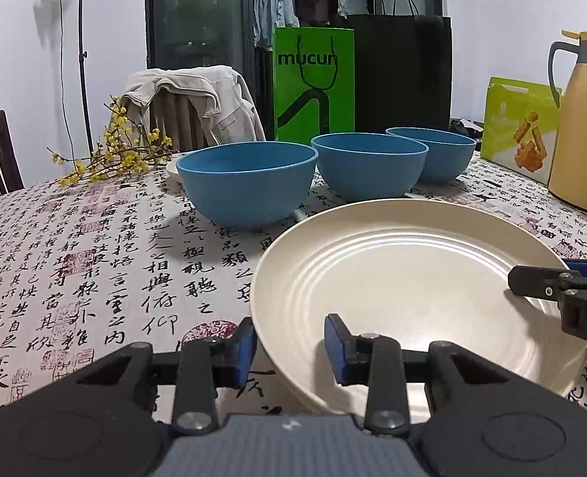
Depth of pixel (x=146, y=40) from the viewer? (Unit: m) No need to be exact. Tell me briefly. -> The depth of pixel (x=146, y=40) is 1.62 metres.
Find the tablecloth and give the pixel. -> (x=73, y=266)
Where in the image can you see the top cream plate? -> (x=410, y=296)
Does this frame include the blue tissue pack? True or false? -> false
